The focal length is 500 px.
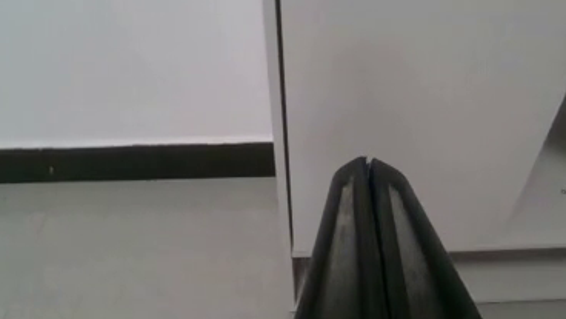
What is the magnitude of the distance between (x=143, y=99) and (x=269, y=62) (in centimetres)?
42.4

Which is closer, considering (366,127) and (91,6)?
(366,127)

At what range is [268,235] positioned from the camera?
78.2 cm

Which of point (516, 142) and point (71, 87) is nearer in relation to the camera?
point (516, 142)

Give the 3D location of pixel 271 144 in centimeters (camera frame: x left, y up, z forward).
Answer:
(1.9, 2.4, 81.7)

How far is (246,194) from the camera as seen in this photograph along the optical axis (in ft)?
2.730

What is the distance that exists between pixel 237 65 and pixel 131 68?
0.153 metres

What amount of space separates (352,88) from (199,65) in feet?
1.210

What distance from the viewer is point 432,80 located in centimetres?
43.0

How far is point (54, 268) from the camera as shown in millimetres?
767

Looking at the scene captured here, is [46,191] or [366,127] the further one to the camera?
[46,191]

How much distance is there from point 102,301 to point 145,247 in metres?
0.100

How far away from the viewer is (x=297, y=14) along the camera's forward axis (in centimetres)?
38.8

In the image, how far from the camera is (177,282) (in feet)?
2.420

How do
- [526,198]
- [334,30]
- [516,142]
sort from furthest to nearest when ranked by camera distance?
[526,198], [516,142], [334,30]

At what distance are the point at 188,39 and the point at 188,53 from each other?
21mm

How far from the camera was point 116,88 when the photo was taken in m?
0.772

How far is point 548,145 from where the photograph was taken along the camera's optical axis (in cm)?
71.1

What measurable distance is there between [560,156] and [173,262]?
1.976 ft

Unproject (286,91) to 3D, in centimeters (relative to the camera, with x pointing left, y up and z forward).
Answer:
(-0.3, 5.8, 43.6)

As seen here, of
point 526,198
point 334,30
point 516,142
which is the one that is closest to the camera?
point 334,30

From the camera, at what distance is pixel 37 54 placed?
0.739 m

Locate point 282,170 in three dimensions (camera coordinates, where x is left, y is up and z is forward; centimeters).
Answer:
(0.1, -1.1, 49.2)
